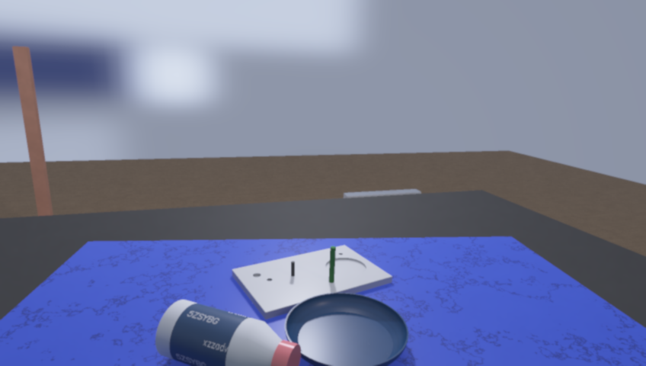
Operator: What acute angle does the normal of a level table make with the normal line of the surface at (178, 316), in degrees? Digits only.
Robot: 26
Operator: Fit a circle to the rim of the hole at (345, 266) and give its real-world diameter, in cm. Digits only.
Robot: 5.4
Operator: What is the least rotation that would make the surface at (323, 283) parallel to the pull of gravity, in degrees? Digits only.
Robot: 90
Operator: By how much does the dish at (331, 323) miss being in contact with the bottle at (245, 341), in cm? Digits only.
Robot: 0.7
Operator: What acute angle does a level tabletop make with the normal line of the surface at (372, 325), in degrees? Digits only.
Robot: 90
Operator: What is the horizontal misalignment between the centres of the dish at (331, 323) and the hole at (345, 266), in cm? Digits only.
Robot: 14.3
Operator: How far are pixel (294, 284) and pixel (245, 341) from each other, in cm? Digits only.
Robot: 16.2
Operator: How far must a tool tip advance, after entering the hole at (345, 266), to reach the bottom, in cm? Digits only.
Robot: 0.3
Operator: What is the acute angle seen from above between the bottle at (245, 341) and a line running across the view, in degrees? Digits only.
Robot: 21
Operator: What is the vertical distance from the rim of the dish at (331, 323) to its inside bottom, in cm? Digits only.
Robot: 1.6
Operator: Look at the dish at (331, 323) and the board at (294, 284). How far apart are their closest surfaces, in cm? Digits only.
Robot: 1.2
